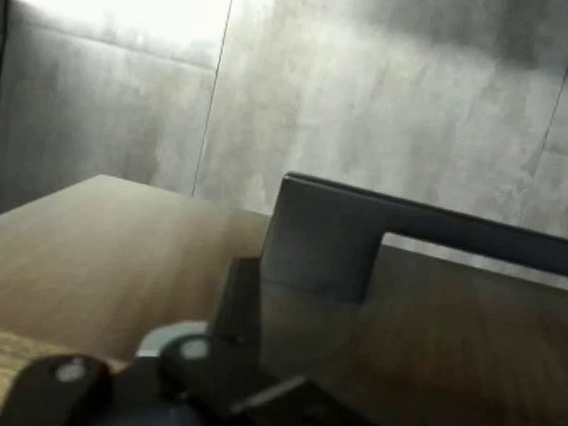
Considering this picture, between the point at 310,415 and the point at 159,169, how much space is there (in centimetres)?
93.5

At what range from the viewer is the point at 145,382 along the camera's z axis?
11.5 cm

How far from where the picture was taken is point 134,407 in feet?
0.368

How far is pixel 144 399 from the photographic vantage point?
113 mm

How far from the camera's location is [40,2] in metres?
0.945

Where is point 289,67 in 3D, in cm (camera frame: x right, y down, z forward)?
(0.8, -19.8, 93.0)

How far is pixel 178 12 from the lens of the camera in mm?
927

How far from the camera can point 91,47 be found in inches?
37.93

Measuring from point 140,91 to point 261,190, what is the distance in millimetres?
220

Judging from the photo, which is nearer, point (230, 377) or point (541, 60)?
point (230, 377)

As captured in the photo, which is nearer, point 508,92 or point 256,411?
point 256,411

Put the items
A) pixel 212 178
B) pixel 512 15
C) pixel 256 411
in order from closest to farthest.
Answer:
pixel 256 411
pixel 512 15
pixel 212 178

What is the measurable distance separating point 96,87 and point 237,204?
259 mm

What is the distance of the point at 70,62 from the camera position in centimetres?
97.4

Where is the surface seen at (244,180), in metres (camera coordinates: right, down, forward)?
(-0.056, -0.047, 0.990)

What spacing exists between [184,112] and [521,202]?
0.491m

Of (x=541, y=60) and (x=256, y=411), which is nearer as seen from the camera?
(x=256, y=411)

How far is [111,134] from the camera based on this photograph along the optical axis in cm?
99.9

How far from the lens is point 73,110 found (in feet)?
3.265

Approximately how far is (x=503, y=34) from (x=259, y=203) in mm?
407

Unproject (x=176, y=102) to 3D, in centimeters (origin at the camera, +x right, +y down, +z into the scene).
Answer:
(-15.0, -15.6, 97.1)

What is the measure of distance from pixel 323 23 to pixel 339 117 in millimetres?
128

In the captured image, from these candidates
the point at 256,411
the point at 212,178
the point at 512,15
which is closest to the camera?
the point at 256,411
